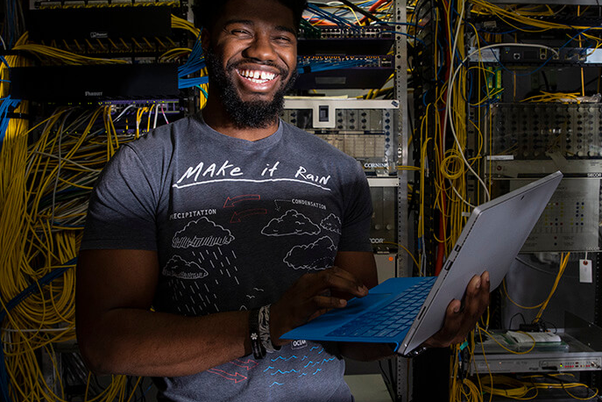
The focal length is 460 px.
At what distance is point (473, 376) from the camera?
2.15 m

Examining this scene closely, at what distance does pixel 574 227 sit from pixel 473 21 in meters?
1.04

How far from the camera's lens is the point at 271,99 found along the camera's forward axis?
1.16 m

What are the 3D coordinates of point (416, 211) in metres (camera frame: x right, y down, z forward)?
(0.61, 0.06, 2.42)

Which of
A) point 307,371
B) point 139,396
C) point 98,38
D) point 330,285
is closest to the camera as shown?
point 330,285

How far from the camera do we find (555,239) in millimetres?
2090

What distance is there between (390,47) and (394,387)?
64.0 inches

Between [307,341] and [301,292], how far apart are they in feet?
0.95

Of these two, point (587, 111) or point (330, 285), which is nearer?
point (330, 285)

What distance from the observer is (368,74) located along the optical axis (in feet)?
6.90

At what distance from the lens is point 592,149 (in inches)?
82.8

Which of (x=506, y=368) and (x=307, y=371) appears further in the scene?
(x=506, y=368)

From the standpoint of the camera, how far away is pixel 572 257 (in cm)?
276

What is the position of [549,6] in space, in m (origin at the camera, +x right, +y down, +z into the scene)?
(1.29, -1.00, 2.39)

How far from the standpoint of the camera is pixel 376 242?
2.11 m

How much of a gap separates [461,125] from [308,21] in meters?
0.83

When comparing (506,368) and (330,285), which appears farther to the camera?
(506,368)

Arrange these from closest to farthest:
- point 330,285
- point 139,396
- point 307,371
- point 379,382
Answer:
point 330,285, point 307,371, point 379,382, point 139,396

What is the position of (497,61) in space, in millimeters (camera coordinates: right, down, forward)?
(865, -611, 2036)

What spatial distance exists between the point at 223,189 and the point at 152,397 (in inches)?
96.9

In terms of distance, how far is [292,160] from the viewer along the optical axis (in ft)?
3.85

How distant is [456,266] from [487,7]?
1.76m

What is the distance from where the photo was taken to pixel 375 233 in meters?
2.13
